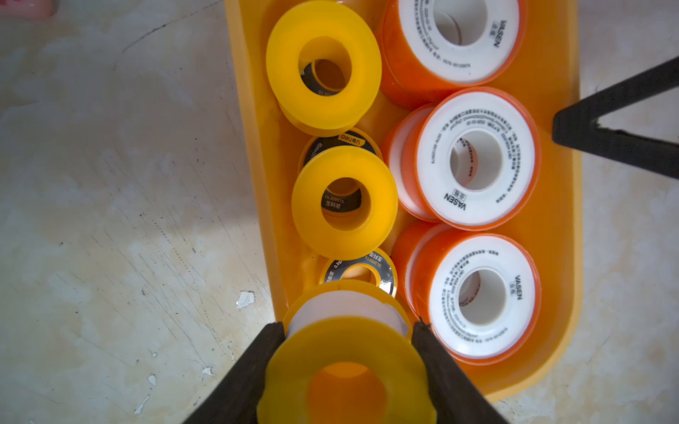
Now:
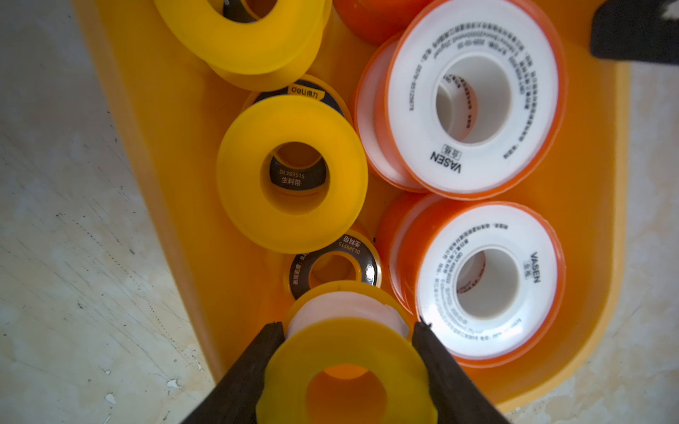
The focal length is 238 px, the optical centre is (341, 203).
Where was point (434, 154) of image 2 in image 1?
[447, 195]
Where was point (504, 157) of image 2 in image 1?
[496, 201]
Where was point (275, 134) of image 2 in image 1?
[336, 171]
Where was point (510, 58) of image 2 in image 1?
[502, 134]
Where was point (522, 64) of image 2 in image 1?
[510, 138]
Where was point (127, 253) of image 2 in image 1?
[190, 251]
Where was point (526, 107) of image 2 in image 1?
[513, 168]
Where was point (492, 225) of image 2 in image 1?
[487, 251]
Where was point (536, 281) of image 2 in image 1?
[519, 298]
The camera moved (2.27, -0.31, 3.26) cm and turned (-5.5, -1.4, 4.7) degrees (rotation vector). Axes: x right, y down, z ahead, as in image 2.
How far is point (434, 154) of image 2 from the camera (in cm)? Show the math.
Same point in image 1: (447, 195)
Lens distortion: small
With the camera's turn undone = (447, 195) rotated by (5.5, 1.4, -4.7) degrees = (453, 163)
Shift in x = 453 - 434 = 19 px
Pixels from centre = 453 - 341 = 112 px
Depth = (focal length * move right - pixels from centre * move ahead) / shift = (238 * 2.27 - 112 * 3.26) / 19 = (540.26 - 365.12) / 19 = 175.14 / 19 = 9.2 cm
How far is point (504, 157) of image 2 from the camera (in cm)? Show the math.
Same point in image 1: (496, 201)
Lens distortion: small
With the camera's turn undone = (496, 201) rotated by (5.5, 1.4, -4.7) degrees = (504, 165)
Shift in y = 165 - 157 = 8 px, too small to triangulate
Depth by eye ≈ 9.2 cm
